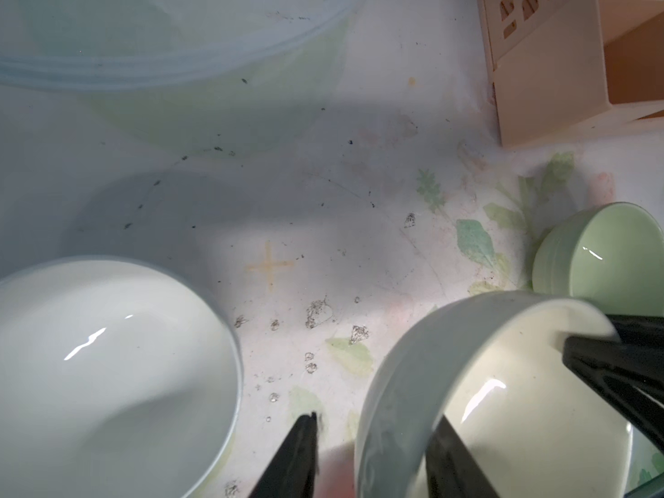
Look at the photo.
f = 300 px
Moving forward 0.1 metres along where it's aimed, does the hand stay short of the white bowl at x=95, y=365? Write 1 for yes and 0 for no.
0
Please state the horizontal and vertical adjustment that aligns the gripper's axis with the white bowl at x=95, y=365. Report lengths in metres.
0.159 metres to the left, 0.049 metres down
